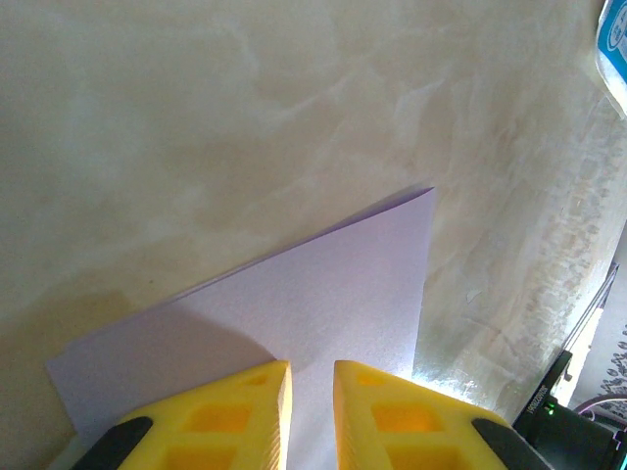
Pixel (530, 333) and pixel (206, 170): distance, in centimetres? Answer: Looks like 30.0cm.
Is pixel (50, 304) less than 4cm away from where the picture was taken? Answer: no
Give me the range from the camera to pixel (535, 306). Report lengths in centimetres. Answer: It's about 26.7cm away.
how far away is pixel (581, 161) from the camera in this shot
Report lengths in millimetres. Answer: That's 231mm.
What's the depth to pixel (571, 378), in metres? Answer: Roughly 0.482m from the viewpoint.
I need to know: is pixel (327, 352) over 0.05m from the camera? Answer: yes
